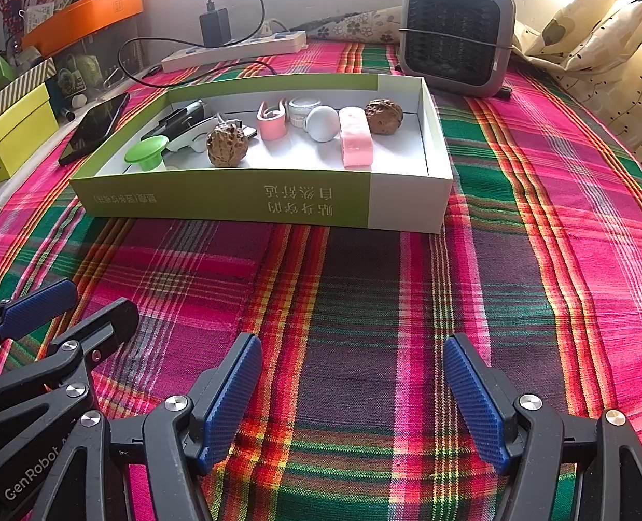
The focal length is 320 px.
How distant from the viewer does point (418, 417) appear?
103 mm

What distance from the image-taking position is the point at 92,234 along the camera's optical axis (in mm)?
184

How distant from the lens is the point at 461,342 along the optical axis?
10.1cm

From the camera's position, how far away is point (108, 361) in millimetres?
124

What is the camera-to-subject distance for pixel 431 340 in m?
0.122

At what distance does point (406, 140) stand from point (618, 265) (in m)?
0.173

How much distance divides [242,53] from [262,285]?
45.4 centimetres

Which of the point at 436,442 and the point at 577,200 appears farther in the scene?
the point at 577,200

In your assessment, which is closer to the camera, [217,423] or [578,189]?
[217,423]

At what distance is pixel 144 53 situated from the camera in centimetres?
52.2

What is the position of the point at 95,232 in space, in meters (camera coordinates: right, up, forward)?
(-0.162, 0.019, 0.185)

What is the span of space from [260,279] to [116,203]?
118 mm

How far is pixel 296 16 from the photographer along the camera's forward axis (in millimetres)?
468

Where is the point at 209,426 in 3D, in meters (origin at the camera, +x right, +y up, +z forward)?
(-0.028, -0.041, 0.068)

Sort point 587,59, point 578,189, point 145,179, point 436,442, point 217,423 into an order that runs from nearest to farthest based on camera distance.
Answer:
1. point 217,423
2. point 436,442
3. point 145,179
4. point 578,189
5. point 587,59

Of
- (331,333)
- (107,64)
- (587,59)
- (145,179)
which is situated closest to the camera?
(331,333)

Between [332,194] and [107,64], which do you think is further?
[107,64]

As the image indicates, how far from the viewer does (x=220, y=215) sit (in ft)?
0.563

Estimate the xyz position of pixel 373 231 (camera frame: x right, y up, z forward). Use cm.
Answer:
(2.7, 1.5, 16.3)

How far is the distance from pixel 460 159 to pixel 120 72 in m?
0.674

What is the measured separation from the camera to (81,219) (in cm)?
19.8

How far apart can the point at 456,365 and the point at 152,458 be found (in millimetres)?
96

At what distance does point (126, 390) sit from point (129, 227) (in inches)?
4.33
